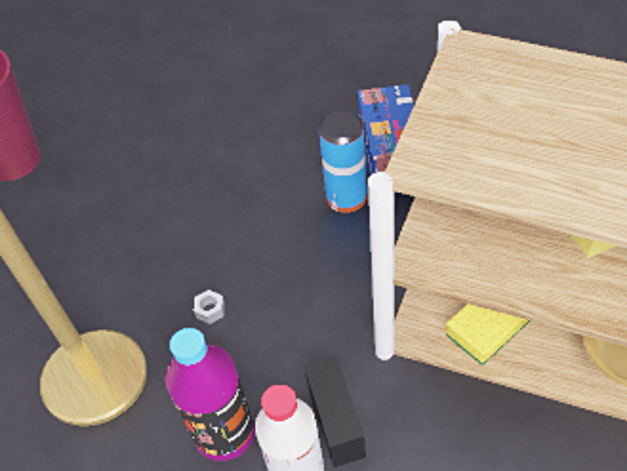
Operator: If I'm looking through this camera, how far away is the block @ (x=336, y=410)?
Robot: 32.3in
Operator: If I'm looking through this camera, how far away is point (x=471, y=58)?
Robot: 30.7in
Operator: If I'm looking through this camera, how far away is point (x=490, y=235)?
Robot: 32.4in
